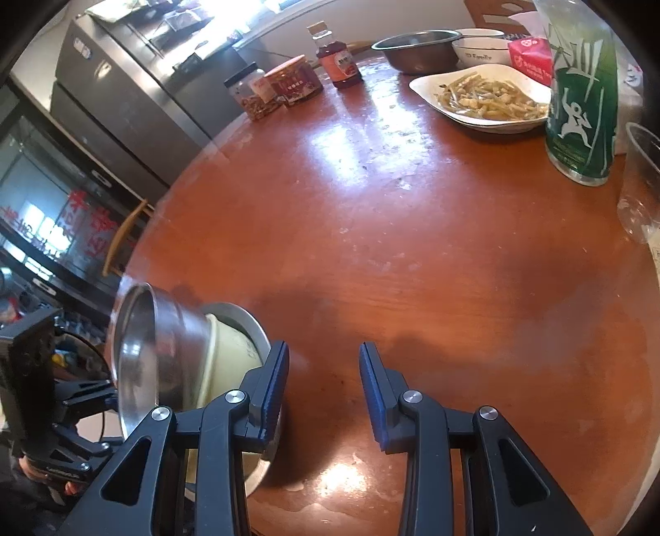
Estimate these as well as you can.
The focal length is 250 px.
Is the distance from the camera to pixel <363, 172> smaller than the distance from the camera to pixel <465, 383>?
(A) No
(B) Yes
A
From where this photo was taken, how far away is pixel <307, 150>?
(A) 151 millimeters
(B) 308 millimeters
B
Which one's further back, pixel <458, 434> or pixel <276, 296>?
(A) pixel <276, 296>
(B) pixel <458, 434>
A
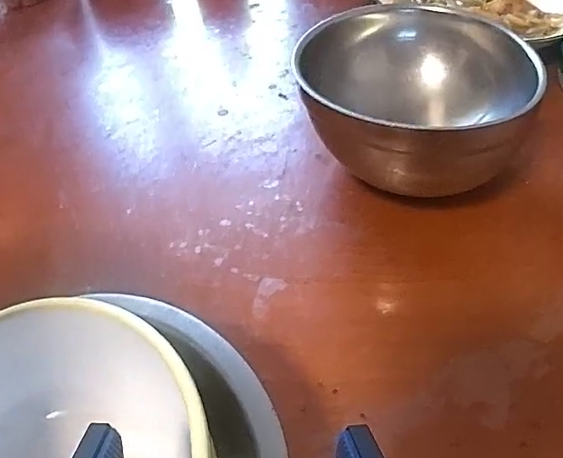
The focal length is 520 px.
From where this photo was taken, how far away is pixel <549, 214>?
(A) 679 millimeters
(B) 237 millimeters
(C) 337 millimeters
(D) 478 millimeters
B
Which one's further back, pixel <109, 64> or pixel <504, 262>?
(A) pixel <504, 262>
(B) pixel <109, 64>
B
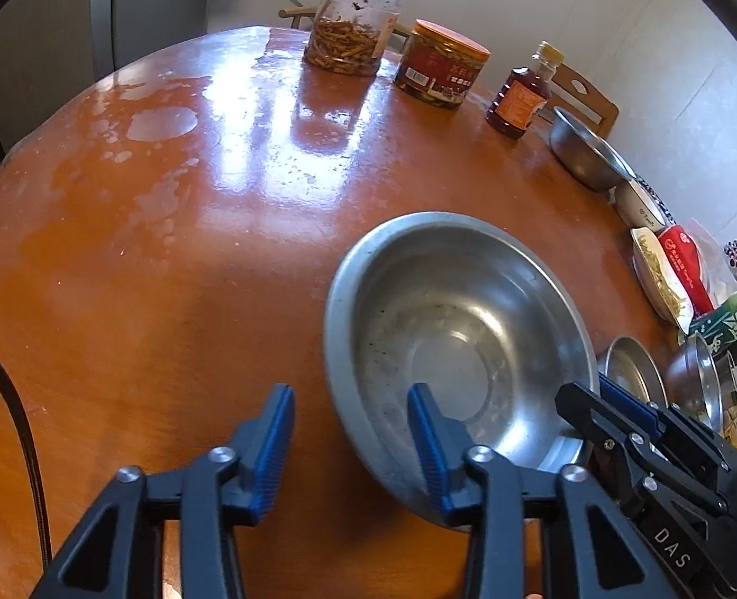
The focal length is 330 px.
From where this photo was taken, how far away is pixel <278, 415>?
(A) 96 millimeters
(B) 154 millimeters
A
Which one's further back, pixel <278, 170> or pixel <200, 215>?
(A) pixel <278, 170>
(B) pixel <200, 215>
A
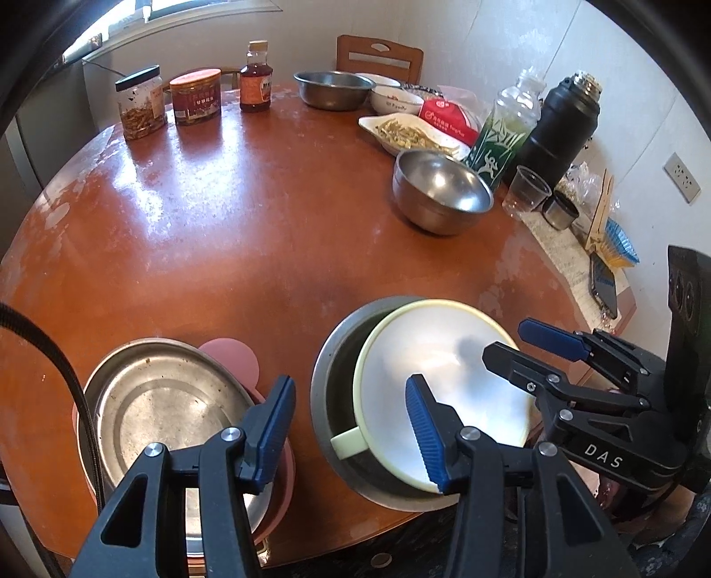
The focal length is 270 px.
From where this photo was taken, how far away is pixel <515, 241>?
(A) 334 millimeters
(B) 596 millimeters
A
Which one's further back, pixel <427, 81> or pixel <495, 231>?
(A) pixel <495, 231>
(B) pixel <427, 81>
B
